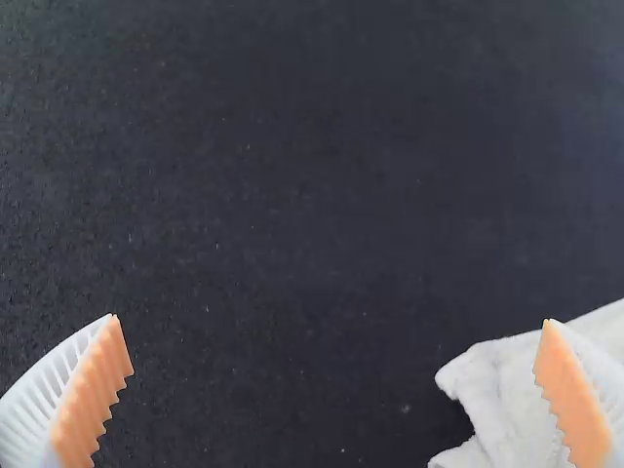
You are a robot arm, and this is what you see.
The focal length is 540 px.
The point at [181, 405] has a depth from the camera of 0.203 meters.
The point at [425, 431] has a depth from the camera of 0.230 meters.
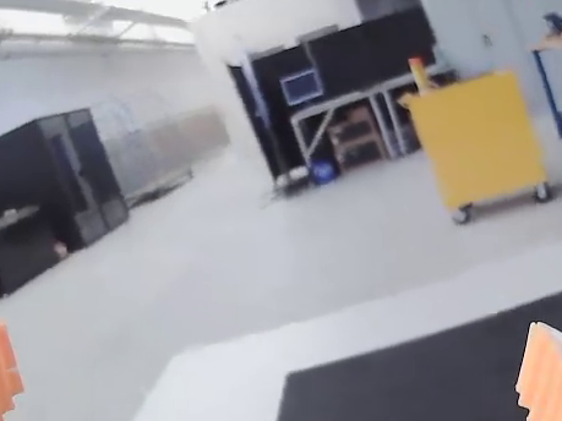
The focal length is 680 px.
The point at [123, 87] has a depth from the camera of 8.271 meters.
The point at [431, 108] has a depth from the camera of 3.467 meters.
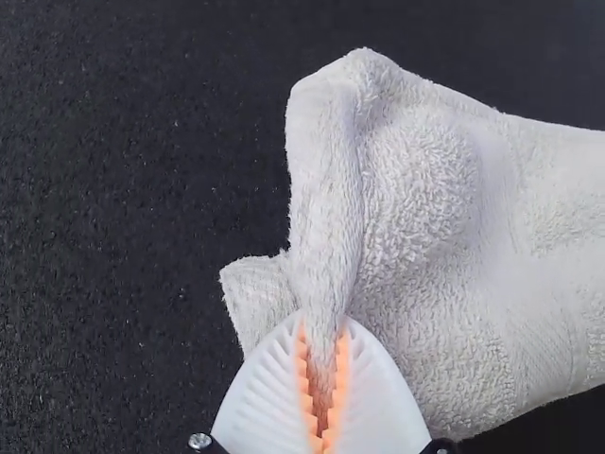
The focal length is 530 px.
The point at [357, 33] has a depth from the camera of 0.196 meters.
The point at [348, 24] has a depth from the camera of 0.197 meters.
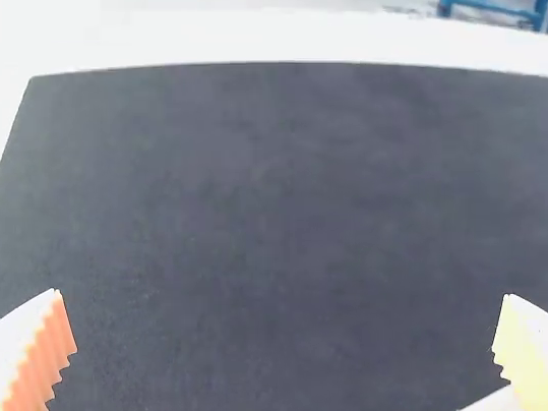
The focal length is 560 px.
The point at [354, 391] has a depth from the camera of 0.398 meters.
The point at [492, 342] has a depth from the camera of 0.438 meters.
